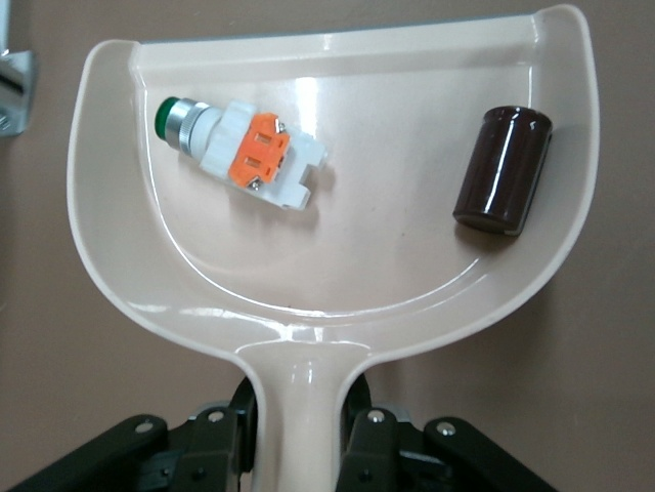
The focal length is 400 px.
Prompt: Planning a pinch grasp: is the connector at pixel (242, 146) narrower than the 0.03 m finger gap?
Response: No.

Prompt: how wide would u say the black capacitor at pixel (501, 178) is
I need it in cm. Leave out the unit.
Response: 3.2

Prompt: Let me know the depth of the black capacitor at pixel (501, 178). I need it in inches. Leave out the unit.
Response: 7.1

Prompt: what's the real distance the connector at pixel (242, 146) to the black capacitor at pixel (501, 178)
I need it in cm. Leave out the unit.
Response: 12.7

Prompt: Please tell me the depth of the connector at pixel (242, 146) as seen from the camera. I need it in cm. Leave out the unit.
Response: 20.2

